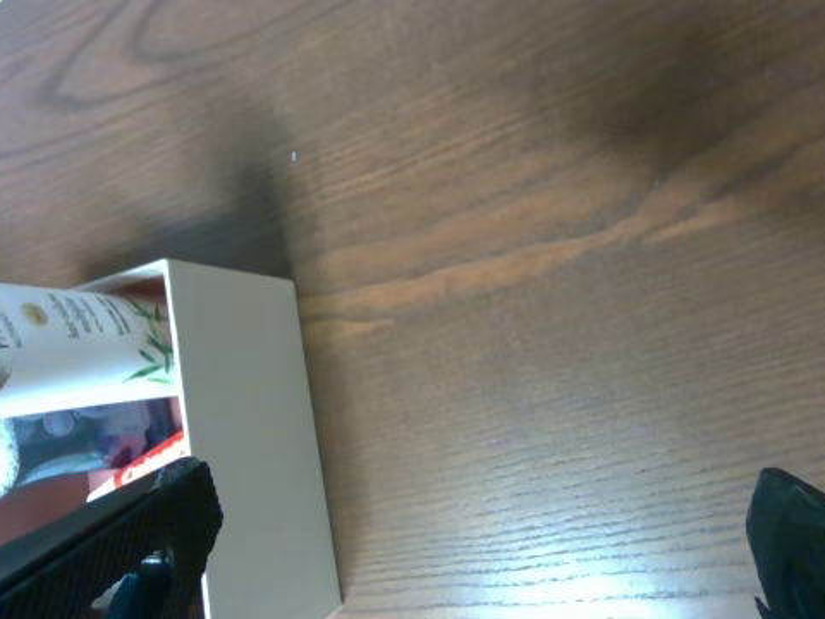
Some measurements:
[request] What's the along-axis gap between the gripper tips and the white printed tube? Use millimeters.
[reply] Looks like 115 millimeters.
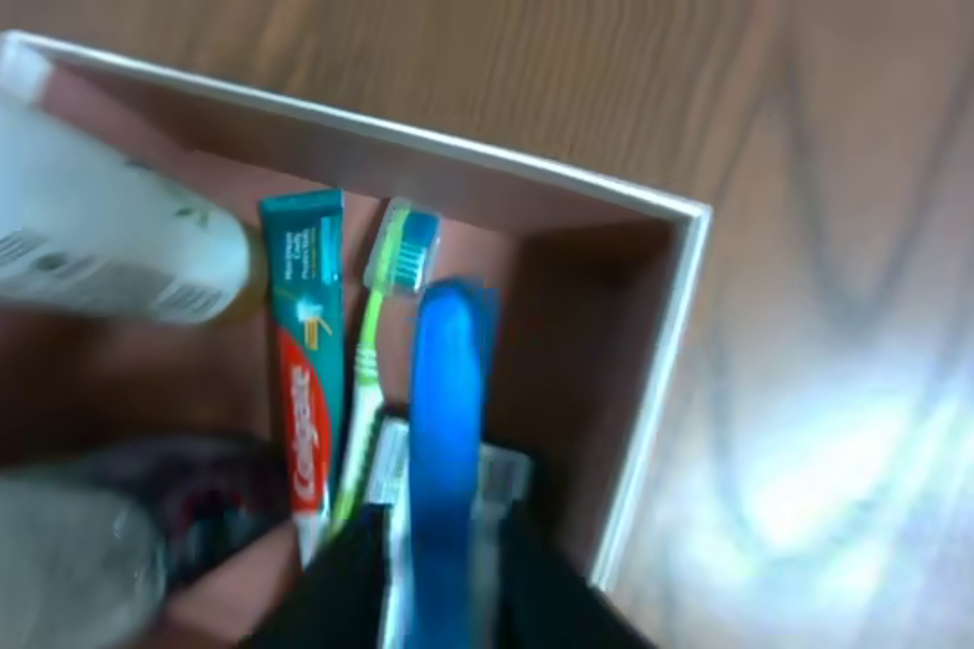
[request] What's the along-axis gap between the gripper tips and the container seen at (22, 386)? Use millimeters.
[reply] Looks like 108 millimeters.
